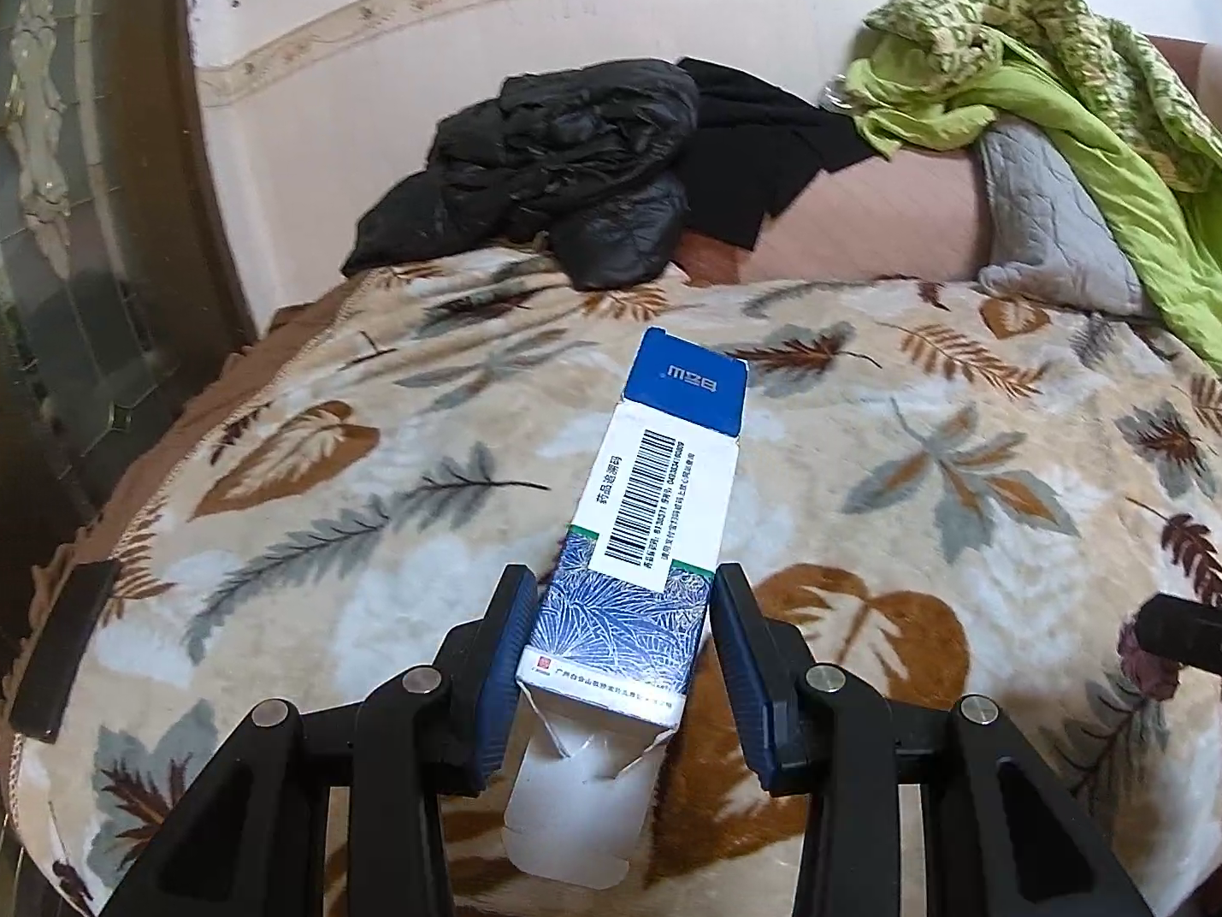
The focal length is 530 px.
Operator: Planning a pinch grasp on the box: how wide is it?
A) 3 cm
B) 5 cm
Robot: A) 3 cm
Operator: What is the direct line distance between the box at [605, 670] and the grey pillow at [1056, 252]?
A) 203 cm
B) 121 cm
C) 72 cm
D) 341 cm
Robot: C) 72 cm
